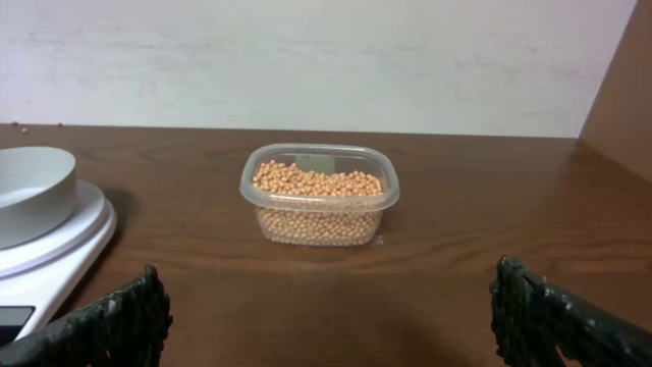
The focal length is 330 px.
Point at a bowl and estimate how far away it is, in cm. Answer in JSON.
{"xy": [37, 167], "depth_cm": 33.4}
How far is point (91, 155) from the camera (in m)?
0.507
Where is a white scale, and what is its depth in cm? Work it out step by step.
Location: (46, 263)
Edge pixels: (21, 245), (74, 286)
Apparent span = √((74 - 21)² + (286 - 245)²) = 67 px
True span ≈ 5.7 cm
Distance = focal length × true span / apparent span = 330 × 5.7 / 67 = 28.1 cm
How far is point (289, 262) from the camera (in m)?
0.331
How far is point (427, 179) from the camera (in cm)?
48.4
